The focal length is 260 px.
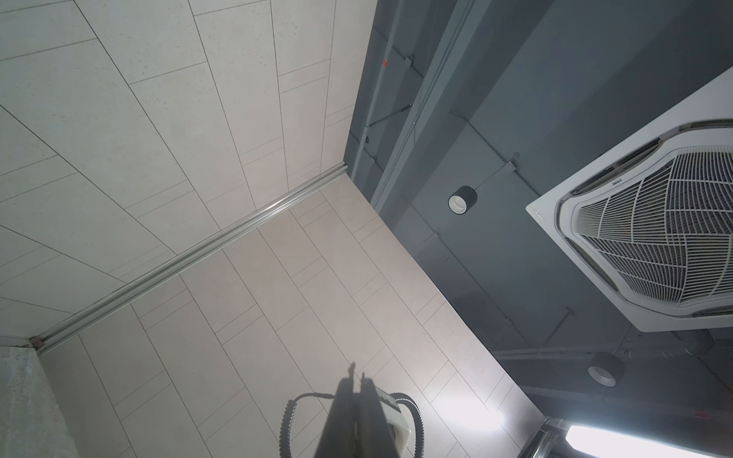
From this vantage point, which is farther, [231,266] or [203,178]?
[231,266]

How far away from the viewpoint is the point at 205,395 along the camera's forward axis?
0.632 metres

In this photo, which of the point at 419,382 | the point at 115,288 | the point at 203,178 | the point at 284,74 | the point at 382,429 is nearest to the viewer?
the point at 382,429

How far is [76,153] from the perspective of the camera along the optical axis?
14.88 inches

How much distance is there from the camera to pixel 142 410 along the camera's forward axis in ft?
1.957

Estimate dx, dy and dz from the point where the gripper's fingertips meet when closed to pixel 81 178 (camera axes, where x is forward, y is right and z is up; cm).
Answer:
(31.2, -44.2, 14.0)

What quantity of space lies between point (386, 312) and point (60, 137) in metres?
0.760

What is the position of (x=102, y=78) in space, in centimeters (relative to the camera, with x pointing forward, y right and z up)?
(33.7, -33.8, 19.8)

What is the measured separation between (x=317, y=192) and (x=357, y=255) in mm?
251

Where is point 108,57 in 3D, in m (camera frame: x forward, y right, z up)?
(0.326, -0.319, 0.216)

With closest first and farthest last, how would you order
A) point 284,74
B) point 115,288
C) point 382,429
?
point 382,429 < point 284,74 < point 115,288

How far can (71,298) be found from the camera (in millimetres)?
557

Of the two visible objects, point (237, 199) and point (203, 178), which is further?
point (237, 199)

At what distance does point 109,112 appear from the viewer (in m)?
0.369

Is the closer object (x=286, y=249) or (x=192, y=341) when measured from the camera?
(x=192, y=341)

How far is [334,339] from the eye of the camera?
74.6 centimetres

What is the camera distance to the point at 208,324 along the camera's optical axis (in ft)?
2.254

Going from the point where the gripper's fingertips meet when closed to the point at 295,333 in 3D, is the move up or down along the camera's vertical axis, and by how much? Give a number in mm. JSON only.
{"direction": "down", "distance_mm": 204}

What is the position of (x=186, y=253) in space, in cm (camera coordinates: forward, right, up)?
(71.1, -47.7, -4.2)

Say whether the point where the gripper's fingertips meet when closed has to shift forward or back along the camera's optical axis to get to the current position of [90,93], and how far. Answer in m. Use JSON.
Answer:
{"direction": "forward", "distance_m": 0.245}

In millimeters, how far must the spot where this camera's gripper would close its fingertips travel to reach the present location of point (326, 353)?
690

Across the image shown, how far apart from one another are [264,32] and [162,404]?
2.564ft

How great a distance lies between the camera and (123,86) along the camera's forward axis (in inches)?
14.09

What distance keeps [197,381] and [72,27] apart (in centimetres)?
66.4

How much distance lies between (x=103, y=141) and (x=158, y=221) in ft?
0.716

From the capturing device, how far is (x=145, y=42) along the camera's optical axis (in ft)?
1.115

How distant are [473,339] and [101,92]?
1.013 metres
